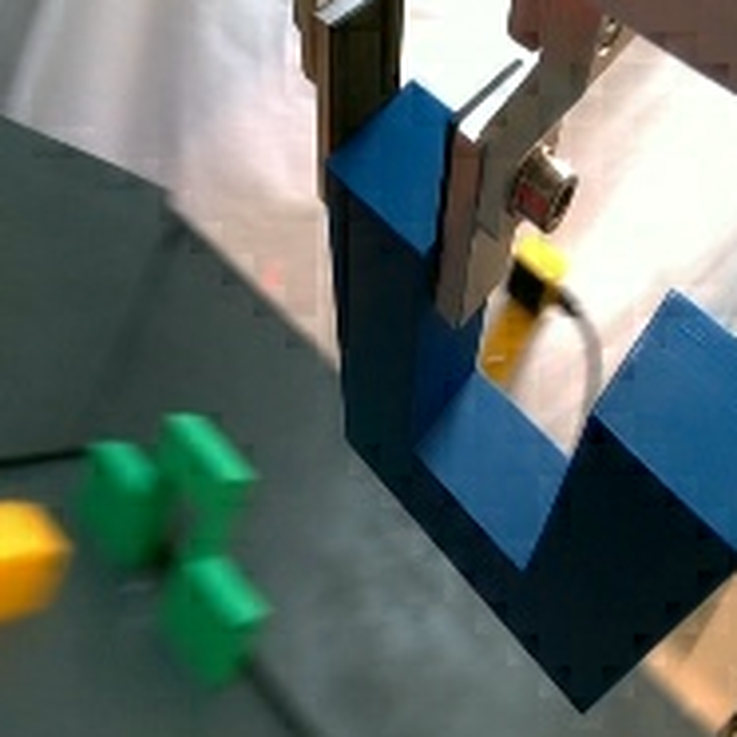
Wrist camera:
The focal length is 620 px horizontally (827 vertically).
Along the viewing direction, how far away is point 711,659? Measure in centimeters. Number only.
301.4
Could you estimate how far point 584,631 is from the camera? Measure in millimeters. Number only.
157
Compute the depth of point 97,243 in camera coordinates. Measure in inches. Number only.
22.0
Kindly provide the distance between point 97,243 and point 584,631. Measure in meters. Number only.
0.519
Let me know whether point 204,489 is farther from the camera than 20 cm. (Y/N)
Y.
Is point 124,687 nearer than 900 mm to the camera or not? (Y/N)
Y.
